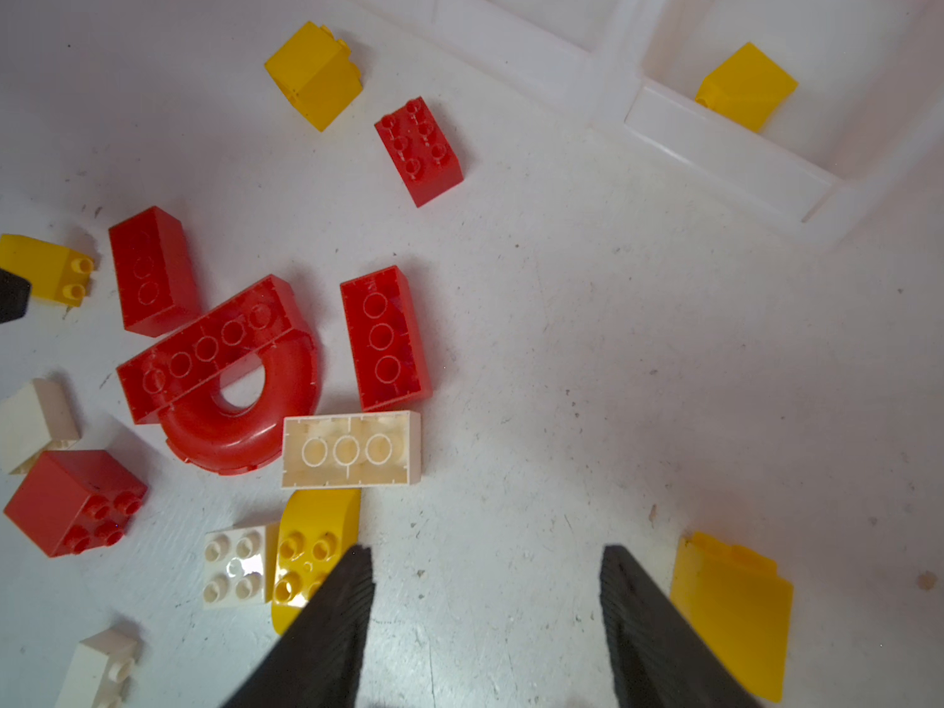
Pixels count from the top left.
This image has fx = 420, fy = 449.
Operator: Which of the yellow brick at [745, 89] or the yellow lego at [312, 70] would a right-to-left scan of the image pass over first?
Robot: the yellow brick
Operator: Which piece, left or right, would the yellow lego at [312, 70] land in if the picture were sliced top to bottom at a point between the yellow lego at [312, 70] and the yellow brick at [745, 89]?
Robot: left
